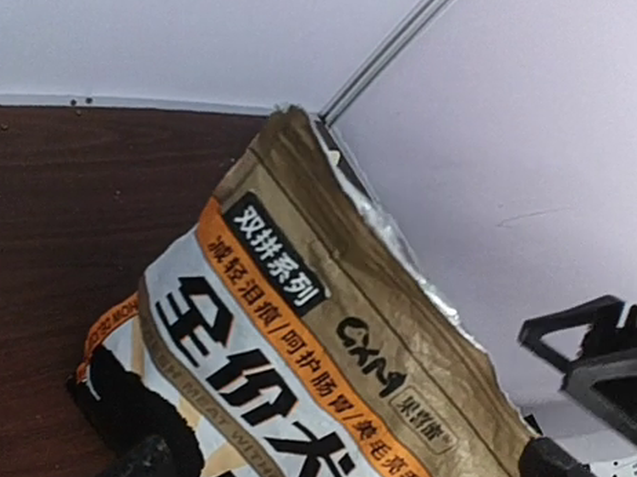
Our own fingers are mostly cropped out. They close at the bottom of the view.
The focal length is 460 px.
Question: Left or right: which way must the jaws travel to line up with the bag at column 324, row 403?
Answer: left

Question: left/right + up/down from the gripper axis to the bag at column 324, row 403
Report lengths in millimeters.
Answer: 11 to the left, 75 down

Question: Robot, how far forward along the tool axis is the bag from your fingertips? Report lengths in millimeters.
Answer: 93

